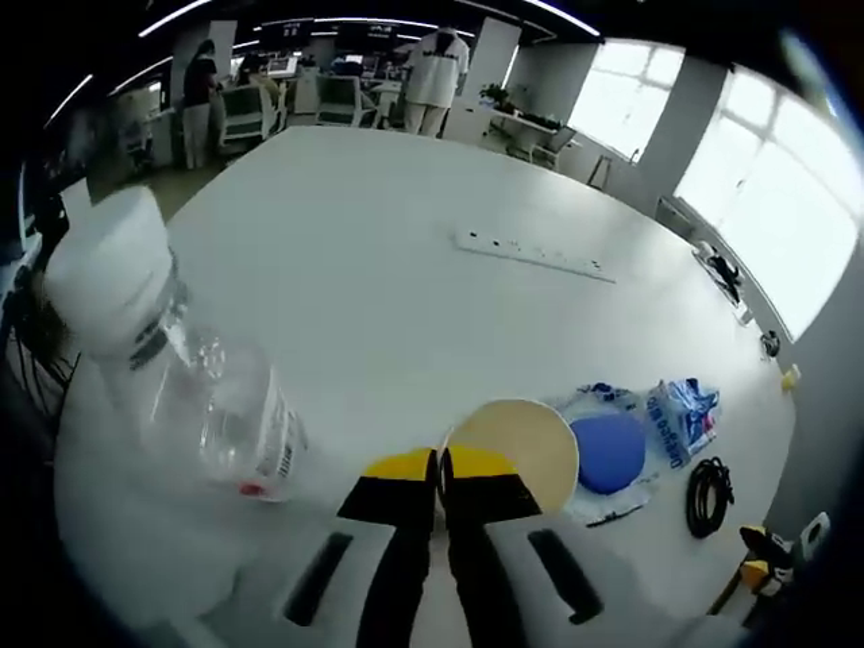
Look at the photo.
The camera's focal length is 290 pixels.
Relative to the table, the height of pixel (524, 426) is 7.9 centimeters.
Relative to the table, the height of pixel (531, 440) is 7.7 centimeters.
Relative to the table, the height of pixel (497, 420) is 7.8 centimeters.
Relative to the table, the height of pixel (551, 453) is 8.0 centimeters.
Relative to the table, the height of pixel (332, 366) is 0.0 centimeters.
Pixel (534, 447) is 7.6 centimeters above the table.
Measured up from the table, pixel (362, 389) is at 0.0 centimeters.
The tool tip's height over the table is 7.1 centimeters.
